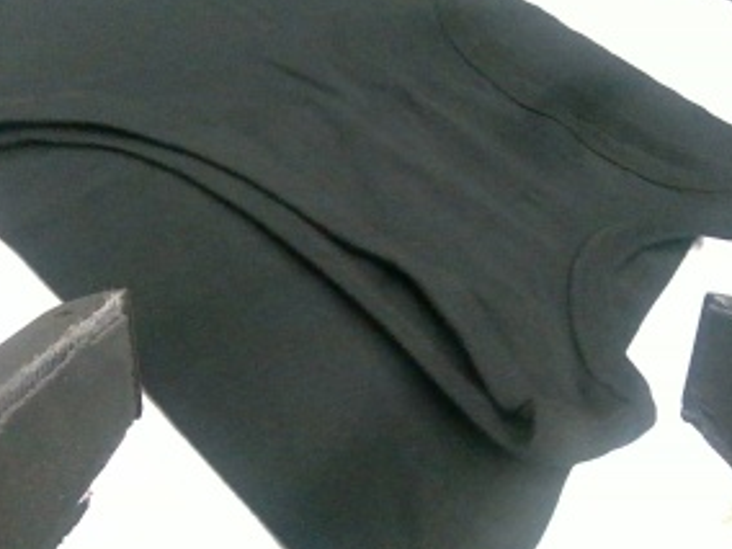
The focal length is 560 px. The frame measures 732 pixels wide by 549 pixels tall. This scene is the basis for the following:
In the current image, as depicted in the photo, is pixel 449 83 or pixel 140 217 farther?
pixel 449 83

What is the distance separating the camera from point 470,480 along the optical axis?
173 millimetres

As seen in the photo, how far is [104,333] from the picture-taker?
7.5 centimetres

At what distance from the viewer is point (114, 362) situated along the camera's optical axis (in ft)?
0.255

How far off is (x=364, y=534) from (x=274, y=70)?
0.209 meters

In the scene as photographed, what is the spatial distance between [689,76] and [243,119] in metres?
0.324

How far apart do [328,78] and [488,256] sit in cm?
12.0

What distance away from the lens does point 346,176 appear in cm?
23.6

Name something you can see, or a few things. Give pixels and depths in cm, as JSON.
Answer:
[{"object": "shirt", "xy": [331, 132], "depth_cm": 25.0}]

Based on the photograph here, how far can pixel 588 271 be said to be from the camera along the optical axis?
243mm

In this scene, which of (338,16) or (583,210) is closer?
(583,210)

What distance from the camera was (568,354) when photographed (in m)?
0.213

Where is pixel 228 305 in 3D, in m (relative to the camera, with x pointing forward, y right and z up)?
(0.187, -0.046, -0.010)

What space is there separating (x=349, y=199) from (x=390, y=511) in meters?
0.121

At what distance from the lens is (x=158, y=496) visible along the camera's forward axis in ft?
0.492

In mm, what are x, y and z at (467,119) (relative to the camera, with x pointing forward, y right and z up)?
(284, 51, 78)

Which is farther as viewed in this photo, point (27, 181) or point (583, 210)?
point (583, 210)

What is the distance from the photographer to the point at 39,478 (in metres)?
0.062
